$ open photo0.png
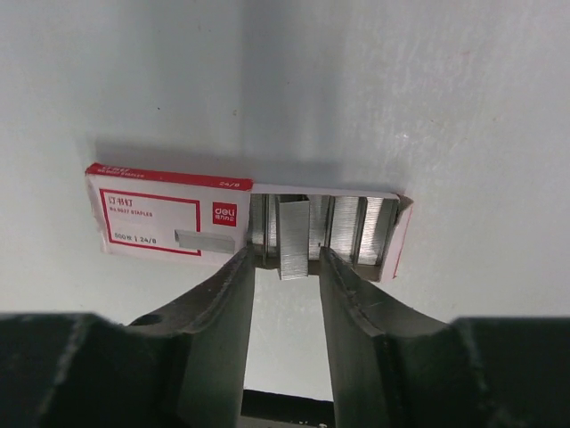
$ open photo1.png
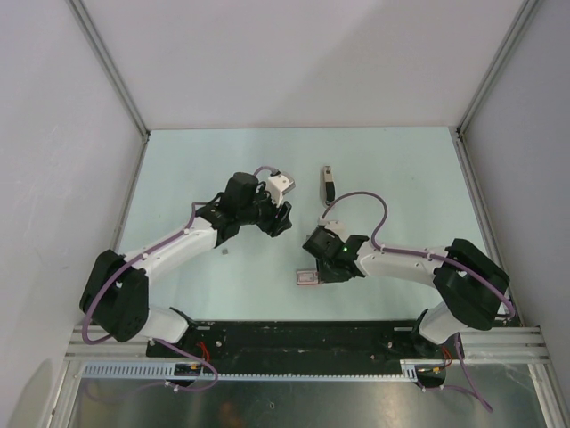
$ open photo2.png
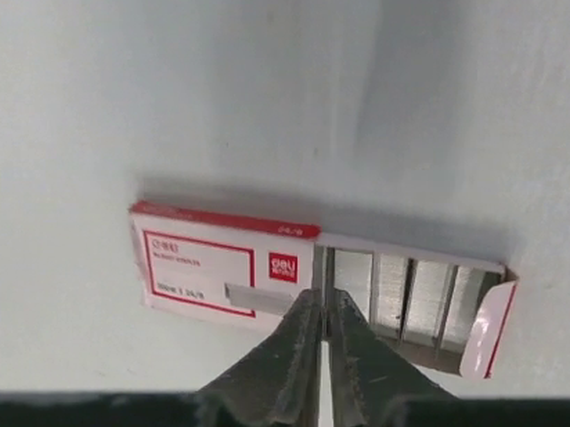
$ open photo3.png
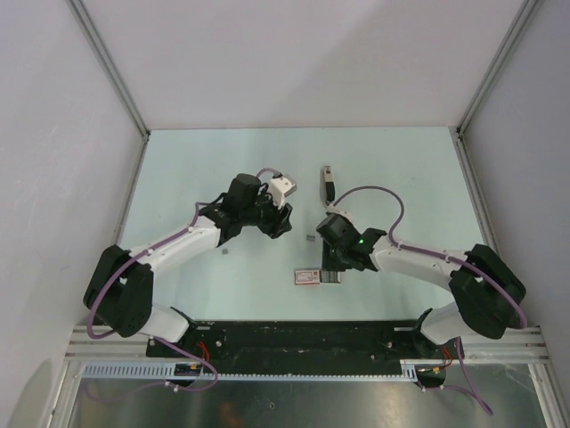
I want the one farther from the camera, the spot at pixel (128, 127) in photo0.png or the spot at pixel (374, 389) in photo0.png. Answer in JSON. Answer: {"value": "spot at pixel (128, 127) in photo0.png"}
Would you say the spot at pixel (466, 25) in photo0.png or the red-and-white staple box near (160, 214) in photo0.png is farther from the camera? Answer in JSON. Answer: {"value": "red-and-white staple box near (160, 214) in photo0.png"}
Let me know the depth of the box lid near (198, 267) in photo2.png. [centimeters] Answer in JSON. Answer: {"value_cm": 18.7}
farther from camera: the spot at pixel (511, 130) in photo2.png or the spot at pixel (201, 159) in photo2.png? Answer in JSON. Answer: {"value": "spot at pixel (201, 159) in photo2.png"}
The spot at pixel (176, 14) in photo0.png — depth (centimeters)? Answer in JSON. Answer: {"value_cm": 11.9}
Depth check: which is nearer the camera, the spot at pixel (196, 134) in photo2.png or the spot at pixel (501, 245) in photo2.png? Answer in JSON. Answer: {"value": "spot at pixel (501, 245) in photo2.png"}
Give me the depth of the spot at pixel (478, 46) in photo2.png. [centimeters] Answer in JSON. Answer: {"value_cm": 14.0}
